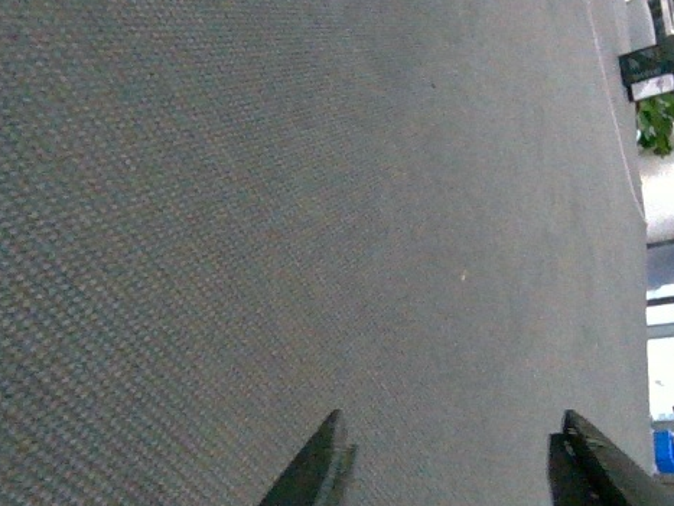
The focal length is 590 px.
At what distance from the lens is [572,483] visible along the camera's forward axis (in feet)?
0.279

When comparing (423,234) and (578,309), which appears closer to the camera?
(423,234)

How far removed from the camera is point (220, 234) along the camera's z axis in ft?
0.482

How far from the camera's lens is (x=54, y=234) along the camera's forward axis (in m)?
0.112

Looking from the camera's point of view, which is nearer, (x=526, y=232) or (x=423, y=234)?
(x=423, y=234)

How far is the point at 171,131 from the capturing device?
5.49 inches

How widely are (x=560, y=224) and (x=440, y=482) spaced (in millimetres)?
337

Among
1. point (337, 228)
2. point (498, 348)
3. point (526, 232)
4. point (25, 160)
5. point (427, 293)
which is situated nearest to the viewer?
point (25, 160)

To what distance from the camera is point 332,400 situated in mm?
174

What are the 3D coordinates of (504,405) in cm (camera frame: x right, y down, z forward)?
(9.0, 8.3, 30.2)

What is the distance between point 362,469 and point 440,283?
3.97 inches

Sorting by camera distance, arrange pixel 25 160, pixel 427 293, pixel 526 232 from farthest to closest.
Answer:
1. pixel 526 232
2. pixel 427 293
3. pixel 25 160

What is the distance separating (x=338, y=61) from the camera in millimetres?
213

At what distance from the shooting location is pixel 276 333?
0.520ft

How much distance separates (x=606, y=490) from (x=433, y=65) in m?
0.254

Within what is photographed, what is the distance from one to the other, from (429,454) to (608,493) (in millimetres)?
154

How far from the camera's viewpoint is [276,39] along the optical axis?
182mm

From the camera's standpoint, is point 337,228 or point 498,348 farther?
point 498,348

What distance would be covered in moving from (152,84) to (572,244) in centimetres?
47.4

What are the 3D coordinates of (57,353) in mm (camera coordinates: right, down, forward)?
(-50, 18, 109)

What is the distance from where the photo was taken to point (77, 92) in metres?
0.122

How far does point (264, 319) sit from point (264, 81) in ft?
0.228

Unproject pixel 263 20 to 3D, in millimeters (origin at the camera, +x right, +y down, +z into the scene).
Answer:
(-21, -68, 178)
